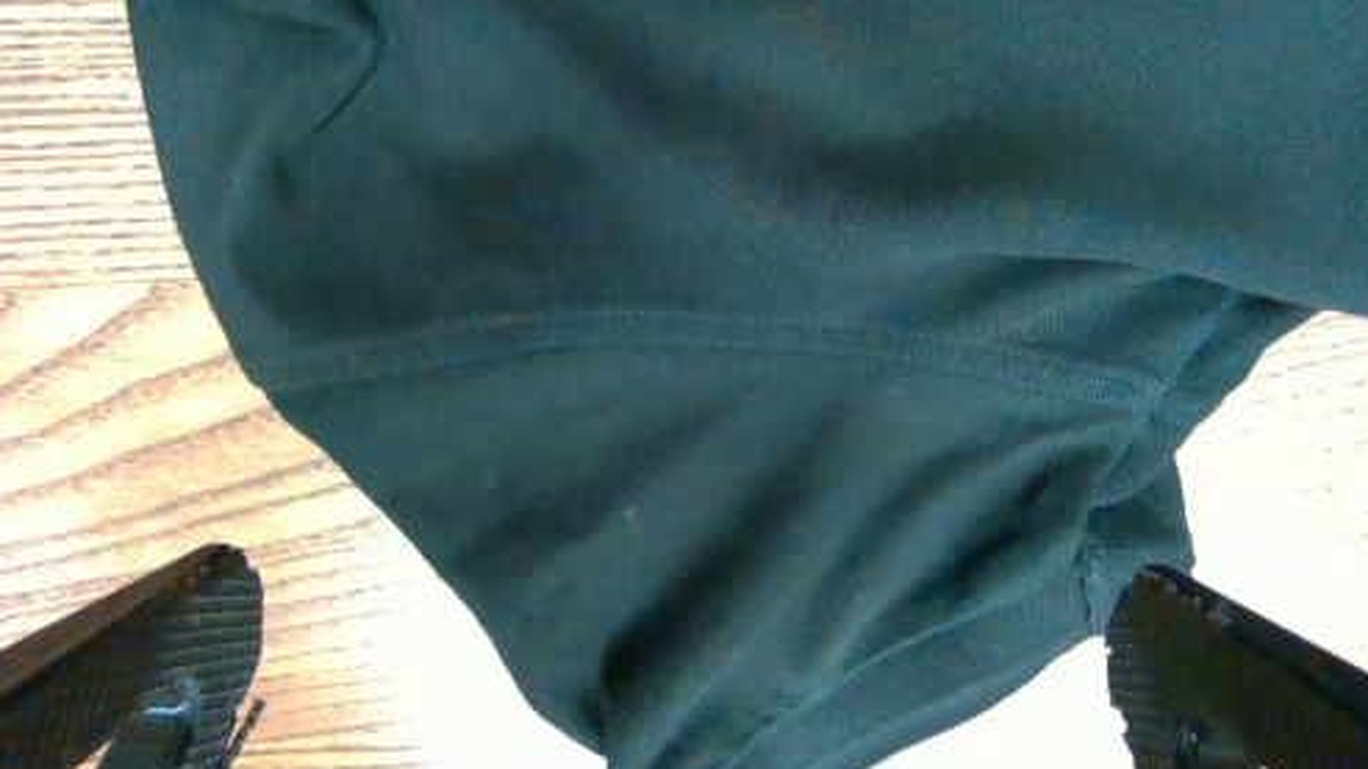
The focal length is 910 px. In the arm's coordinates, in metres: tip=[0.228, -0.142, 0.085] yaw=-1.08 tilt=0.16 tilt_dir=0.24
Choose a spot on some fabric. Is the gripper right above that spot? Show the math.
Fabric: pixel (789, 134)
Where the gripper would land: (671, 322)
Gap right in the picture ~ 0.022 m
Gap up in the picture ~ 0.037 m
Picture right, in the arm's axes = (cos(yaw), sin(yaw)) = (cos(-1.08), sin(-1.08)) = (0.471, -0.882)
Picture up, in the arm's axes = (-sin(yaw), cos(yaw)) = (0.882, 0.471)
Move = gap right * picture right + gap up * picture up = 0.022 * (0.471, -0.882) + 0.037 * (0.882, 0.471) = (0.043, -0.002) m
Goal = tip + move = (0.228, -0.142) + (0.043, -0.002) = (0.271, -0.144) m
Length of the move = sqrt(0.043**2 + (-0.002)**2) = 0.043 m
Lined up (within 0.02 m)? 0.043 >= 0.02, so no
